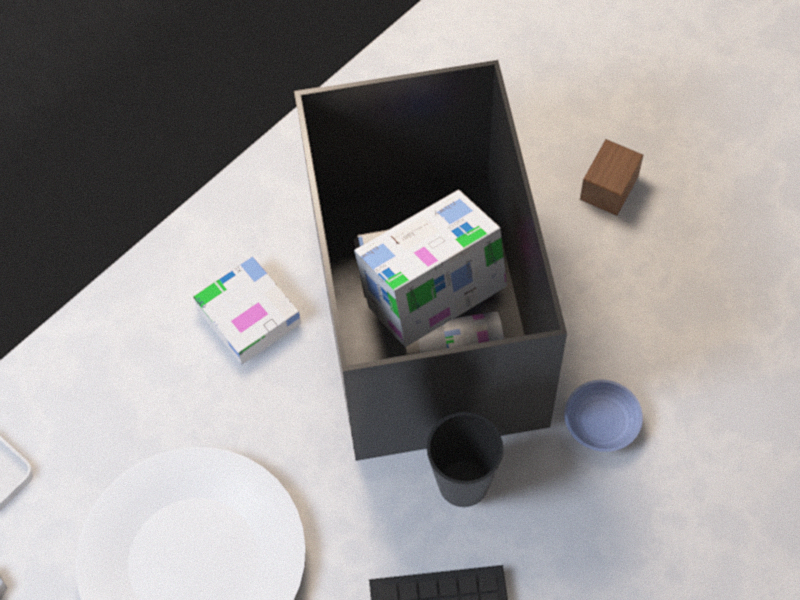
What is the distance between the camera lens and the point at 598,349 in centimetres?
151.9

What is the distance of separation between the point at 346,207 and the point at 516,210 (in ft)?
0.789

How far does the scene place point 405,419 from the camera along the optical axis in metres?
1.395

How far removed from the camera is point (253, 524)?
4.712ft

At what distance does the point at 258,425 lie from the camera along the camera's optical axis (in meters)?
1.490

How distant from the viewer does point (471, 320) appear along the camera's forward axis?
58.56 inches

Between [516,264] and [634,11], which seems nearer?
[516,264]

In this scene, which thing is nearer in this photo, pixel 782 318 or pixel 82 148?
pixel 782 318

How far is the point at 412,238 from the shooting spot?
4.432 feet

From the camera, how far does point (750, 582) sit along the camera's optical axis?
4.605 ft

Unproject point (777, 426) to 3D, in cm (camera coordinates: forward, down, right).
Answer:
(147.5, 12.7, 38.0)

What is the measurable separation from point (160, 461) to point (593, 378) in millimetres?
447

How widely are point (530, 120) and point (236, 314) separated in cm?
40.7

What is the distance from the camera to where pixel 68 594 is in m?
1.414

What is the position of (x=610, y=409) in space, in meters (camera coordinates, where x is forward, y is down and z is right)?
(1.484, 0.111, 0.213)

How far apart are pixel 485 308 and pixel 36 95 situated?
1.789ft

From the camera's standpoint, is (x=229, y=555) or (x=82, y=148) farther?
(x=82, y=148)
